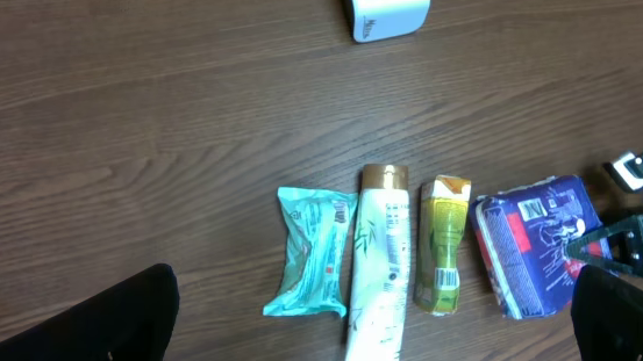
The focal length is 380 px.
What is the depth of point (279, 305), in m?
0.361
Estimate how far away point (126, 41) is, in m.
0.418
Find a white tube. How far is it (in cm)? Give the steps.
Pixel: (381, 257)
Edge pixels: (354, 261), (409, 265)
Span in pixels = sqrt((409 - 354)^2 + (265 - 261)^2) = 55 px
Actual span ≈ 5.5 cm
Distance from the camera = focal length * actual span / span in pixels = 380 * 5.5 / 55 = 38.0 cm
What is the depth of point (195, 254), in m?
0.385
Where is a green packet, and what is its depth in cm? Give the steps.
Pixel: (316, 209)
Edge pixels: (304, 313), (317, 189)
Span in pixels = sqrt((317 - 304)^2 + (313 - 189)^2) = 125 px
Actual span ≈ 12.1 cm
Distance from the camera = focal length * actual span / span in pixels = 380 * 12.1 / 125 = 36.8 cm
